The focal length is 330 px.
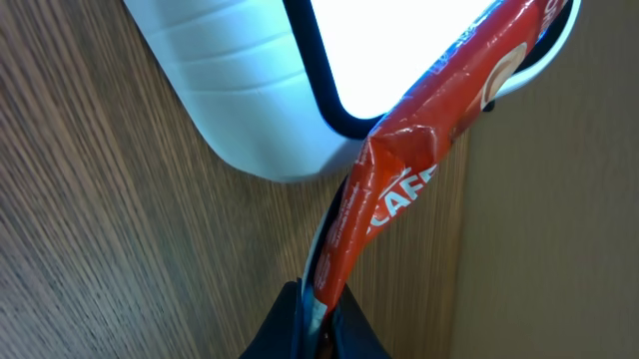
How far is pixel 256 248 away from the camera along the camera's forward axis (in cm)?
17.2

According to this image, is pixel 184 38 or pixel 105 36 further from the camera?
pixel 105 36

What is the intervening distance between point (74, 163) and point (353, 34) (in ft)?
0.35

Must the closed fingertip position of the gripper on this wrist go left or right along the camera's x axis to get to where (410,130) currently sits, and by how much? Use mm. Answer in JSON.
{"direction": "right", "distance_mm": 22}

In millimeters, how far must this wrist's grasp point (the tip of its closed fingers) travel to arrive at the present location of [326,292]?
23

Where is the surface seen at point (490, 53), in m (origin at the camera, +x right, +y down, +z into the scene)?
(0.041, -0.030, 0.076)

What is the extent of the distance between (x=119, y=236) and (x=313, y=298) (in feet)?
0.32

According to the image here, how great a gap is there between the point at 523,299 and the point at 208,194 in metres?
0.26

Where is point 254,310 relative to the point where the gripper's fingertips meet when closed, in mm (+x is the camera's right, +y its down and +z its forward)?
(-35, 41, 90)

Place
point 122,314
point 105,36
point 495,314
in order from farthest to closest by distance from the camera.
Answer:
point 495,314
point 122,314
point 105,36

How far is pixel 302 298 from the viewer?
8.4cm

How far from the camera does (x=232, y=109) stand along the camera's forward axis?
0.301 ft

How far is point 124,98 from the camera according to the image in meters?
0.12

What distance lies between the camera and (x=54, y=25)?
0.10 meters

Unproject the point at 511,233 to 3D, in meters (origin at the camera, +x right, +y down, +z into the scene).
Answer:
(0.153, 0.043, 0.252)

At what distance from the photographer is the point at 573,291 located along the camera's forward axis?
22.6 centimetres

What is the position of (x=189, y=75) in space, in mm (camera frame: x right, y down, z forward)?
(-38, -31, 96)

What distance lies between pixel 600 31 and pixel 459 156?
112 millimetres

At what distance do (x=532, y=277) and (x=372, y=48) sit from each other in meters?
0.25

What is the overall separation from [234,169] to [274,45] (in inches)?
3.24

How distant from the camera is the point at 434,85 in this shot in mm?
74

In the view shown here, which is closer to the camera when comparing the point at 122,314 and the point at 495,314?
the point at 122,314

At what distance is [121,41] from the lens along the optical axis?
111 mm

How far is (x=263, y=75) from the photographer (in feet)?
0.27

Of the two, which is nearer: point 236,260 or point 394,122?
point 394,122

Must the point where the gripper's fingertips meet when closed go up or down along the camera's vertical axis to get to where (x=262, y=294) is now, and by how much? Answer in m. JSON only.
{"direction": "down", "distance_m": 0.031}

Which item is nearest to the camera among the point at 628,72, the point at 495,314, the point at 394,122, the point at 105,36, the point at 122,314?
the point at 394,122
